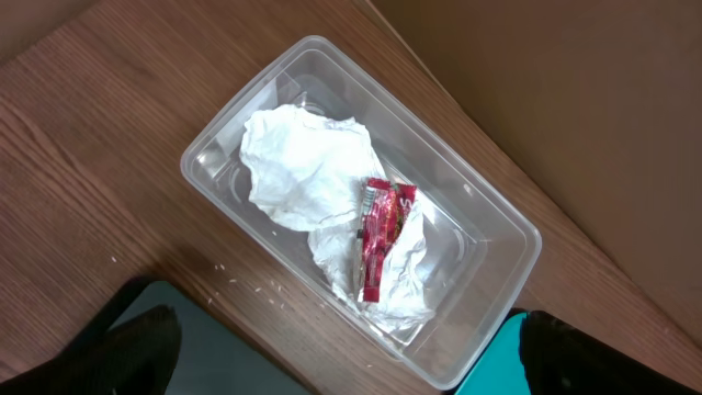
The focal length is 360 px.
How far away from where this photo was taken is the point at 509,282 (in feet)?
1.16

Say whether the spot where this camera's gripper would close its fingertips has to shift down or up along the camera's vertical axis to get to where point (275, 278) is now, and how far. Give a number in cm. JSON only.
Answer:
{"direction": "down", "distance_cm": 5.5}

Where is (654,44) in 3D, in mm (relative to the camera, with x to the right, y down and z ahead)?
(240, -123, 281)

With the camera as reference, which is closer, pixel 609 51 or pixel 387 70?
pixel 609 51

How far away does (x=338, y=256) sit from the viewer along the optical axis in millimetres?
395

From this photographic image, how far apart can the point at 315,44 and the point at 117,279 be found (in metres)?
0.31

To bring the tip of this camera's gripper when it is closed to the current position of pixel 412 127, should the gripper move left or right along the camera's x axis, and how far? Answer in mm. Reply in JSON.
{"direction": "right", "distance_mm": 61}

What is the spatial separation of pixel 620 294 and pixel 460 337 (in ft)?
0.94

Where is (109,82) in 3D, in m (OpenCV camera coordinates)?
(-0.268, -0.127, 0.389)

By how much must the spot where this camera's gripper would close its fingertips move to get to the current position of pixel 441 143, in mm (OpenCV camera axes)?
(89, -88, 259)

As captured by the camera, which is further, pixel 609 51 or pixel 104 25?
pixel 104 25

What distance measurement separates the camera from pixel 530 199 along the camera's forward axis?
1.599 ft

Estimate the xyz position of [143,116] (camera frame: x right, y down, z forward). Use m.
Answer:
(-0.231, -0.090, 0.391)

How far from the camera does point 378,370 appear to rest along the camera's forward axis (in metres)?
0.41

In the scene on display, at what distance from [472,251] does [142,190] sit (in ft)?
1.27

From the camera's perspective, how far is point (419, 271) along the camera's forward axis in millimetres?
428

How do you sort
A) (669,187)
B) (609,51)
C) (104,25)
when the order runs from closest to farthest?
(609,51) → (669,187) → (104,25)

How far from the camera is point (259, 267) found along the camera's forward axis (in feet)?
1.29

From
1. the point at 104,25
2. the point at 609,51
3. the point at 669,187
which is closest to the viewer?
the point at 609,51

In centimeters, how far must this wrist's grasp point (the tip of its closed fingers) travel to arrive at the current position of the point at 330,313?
32.3

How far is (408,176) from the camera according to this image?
0.44 meters

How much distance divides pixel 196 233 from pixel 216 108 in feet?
0.47

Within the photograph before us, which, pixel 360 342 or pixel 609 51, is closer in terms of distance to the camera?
pixel 609 51

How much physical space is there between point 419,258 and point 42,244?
1.284 feet

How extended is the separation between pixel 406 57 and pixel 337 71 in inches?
6.13

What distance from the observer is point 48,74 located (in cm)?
37.7

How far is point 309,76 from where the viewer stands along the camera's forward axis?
1.387ft
